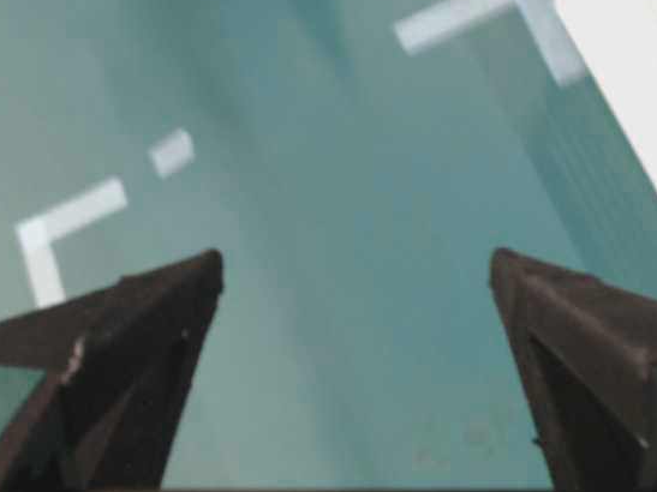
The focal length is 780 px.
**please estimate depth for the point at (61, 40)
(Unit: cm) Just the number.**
51.1

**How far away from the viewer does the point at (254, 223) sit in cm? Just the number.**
45.9

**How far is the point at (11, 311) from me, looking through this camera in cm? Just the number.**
48.4

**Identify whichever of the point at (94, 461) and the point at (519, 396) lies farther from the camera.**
point at (519, 396)

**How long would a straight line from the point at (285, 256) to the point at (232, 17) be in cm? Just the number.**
15.7

